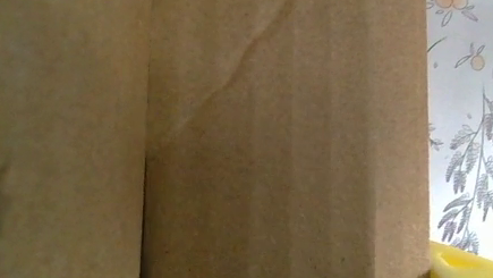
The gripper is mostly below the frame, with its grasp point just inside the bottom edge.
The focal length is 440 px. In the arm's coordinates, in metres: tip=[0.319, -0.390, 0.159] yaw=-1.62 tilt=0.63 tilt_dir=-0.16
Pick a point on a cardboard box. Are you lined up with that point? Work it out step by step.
Cardboard box: at (287, 255)
Spot straight below the gripper: (270, 265)
Error right in the image ~ 0.001 m
Error up in the image ~ 0.005 m
Image right, in the arm's axes = (cos(yaw), sin(yaw)) = (cos(-1.62), sin(-1.62)) = (-0.049, -0.999)
Image up, in the arm's axes = (-sin(yaw), cos(yaw)) = (0.999, -0.049)
Move = error right * image right + error up * image up = 0.001 * (-0.049, -0.999) + 0.005 * (0.999, -0.049) = (0.005, -0.001) m
Target = tip + move = (0.319, -0.390) + (0.005, -0.001) = (0.324, -0.391) m
Length of the move = sqrt(0.005**2 + (-0.001)**2) = 0.005 m
Lined up (within 0.02 m)? 0.005 < 0.02, so yes
